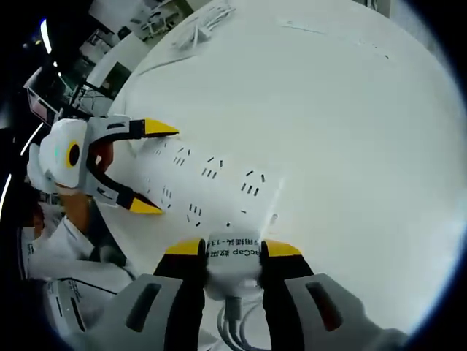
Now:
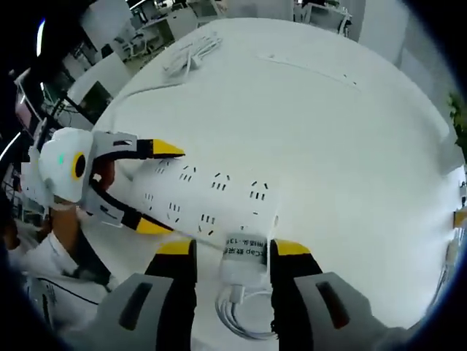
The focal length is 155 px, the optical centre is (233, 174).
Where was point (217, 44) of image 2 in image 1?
[230, 14]
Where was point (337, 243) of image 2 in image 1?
[341, 252]
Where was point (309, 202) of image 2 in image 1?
[317, 199]
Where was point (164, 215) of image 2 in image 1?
[158, 199]
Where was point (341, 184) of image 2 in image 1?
[361, 180]
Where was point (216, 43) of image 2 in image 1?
[228, 12]
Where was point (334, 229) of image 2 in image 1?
[341, 236]
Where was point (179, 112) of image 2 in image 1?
[183, 87]
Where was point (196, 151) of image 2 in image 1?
[196, 129]
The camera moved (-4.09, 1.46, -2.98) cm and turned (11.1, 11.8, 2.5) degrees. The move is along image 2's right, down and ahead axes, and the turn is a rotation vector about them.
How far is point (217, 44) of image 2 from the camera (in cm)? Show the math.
Same point in image 1: (230, 14)
Lens distortion: too large to triangulate
Depth by eye ~ 37.6 cm
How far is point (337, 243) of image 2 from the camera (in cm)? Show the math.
Same point in image 1: (341, 252)
Lens distortion: too large to triangulate
Depth by eye ~ 15.6 cm
